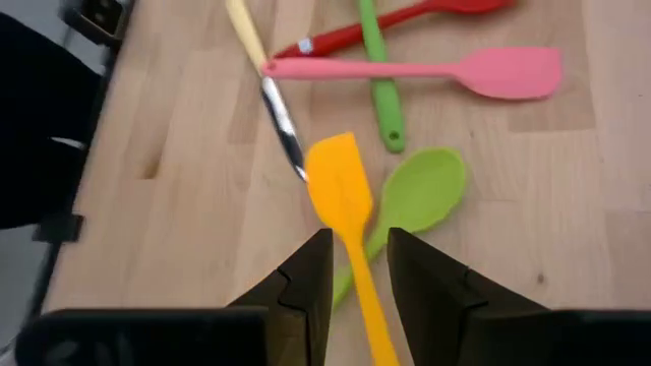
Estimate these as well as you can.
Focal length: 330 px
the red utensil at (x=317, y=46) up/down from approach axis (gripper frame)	up: 6.8 cm
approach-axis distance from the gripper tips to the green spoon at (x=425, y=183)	10.4 cm
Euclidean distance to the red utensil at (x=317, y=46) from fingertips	20.8 cm
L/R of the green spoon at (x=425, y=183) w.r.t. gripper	right
